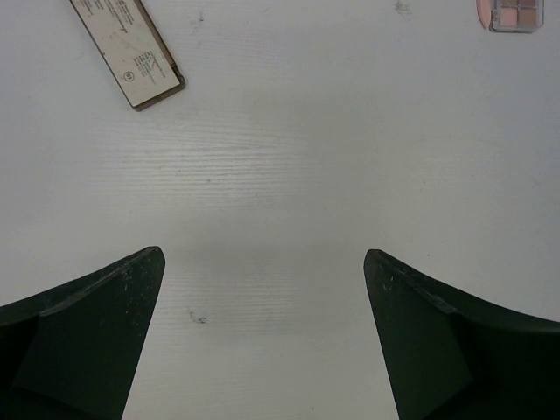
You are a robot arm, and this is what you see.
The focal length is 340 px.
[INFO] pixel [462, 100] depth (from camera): 0.341 m
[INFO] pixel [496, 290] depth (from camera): 0.357 m
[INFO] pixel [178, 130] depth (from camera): 0.306 m
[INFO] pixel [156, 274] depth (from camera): 0.142 m
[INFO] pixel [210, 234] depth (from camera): 0.314 m
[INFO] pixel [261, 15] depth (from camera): 0.311 m
